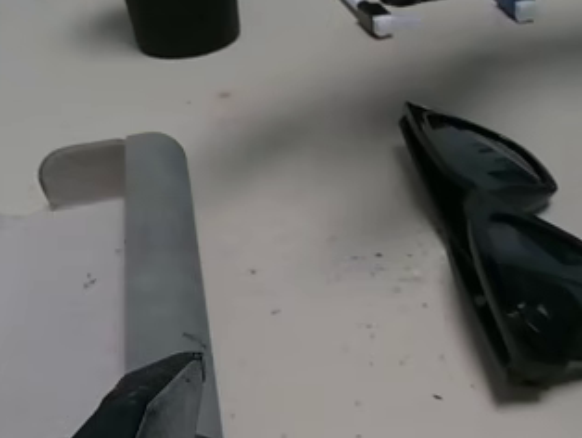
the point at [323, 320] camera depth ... 0.23 m
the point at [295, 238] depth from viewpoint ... 0.26 m
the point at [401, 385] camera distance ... 0.20 m
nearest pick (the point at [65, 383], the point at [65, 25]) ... the point at [65, 383]
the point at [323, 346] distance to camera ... 0.22 m
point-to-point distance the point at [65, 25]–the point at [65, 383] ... 0.32 m
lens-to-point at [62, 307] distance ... 0.24 m
